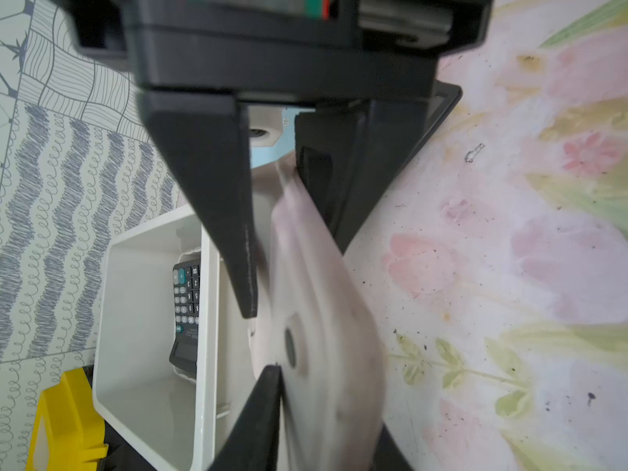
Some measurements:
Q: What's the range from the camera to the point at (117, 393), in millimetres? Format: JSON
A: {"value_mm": 361}
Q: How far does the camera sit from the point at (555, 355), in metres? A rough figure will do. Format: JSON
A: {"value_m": 0.19}
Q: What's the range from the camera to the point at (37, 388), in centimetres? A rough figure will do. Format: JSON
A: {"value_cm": 49}
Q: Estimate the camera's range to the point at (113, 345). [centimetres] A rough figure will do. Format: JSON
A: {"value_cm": 38}
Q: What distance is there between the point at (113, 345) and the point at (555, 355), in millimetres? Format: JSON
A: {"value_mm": 501}
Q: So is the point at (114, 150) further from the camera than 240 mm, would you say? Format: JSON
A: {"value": true}
